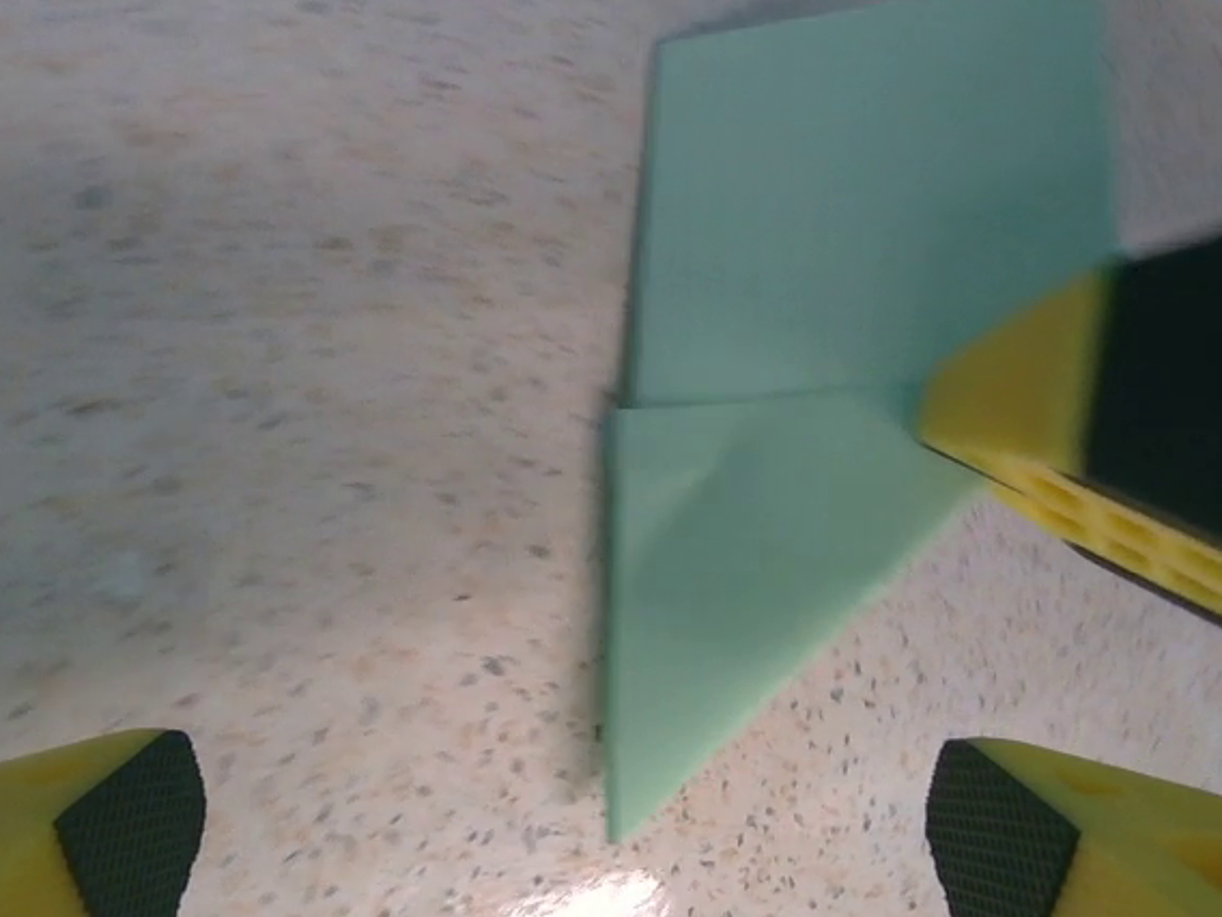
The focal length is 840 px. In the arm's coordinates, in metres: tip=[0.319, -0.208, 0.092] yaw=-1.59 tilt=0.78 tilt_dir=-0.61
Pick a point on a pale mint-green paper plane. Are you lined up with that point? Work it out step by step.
Pale mint-green paper plane: at (876, 179)
Spot straight below the gripper: (365, 698)
Error right in the image ≈ 0.117 m
Error up in the image ≈ 0.123 m
Image right, in the arm's axes = (cos(yaw), sin(yaw)) = (cos(-1.59), sin(-1.59)) = (-0.019, -1.000)
Image up, in the arm's axes = (-sin(yaw), cos(yaw)) = (1.000, -0.019)
Move = error right * image right + error up * image up = 0.117 * (-0.019, -1.000) + 0.123 * (1.000, -0.019) = (0.121, -0.119) m
New position = tip + move = (0.319, -0.208) + (0.121, -0.119) = (0.440, -0.327) m
Length of the move = sqrt(0.121^2 + (-0.119)^2) = 0.170 m
Lined up (within 0.02 m)? 0.170 >= 0.02, so no
